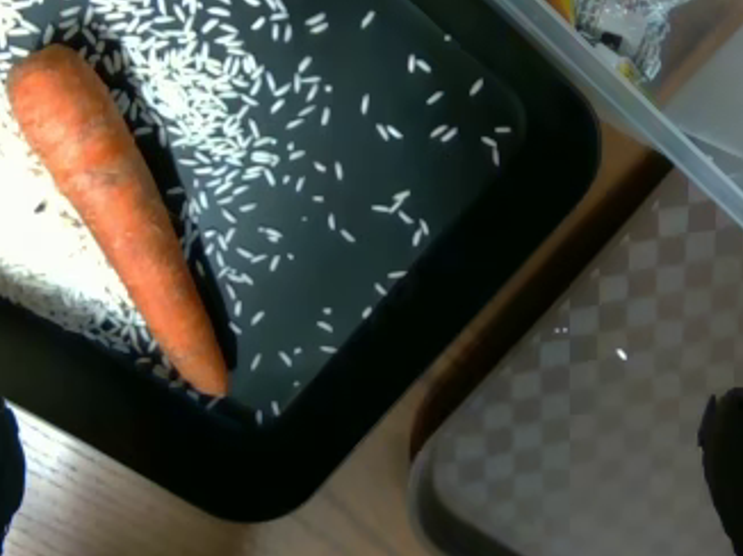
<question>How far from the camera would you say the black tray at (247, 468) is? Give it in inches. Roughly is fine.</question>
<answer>Roughly 11 in from the viewpoint.</answer>
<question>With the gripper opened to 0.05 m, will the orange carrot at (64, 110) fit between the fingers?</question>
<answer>yes</answer>
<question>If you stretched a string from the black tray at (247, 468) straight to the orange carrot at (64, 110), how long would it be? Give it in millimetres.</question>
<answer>Somewhere around 153 mm.</answer>
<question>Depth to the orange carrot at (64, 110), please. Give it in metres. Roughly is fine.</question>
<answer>It's roughly 0.22 m from the lens.</answer>
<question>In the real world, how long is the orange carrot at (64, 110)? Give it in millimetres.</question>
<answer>I'd say 133 mm.</answer>
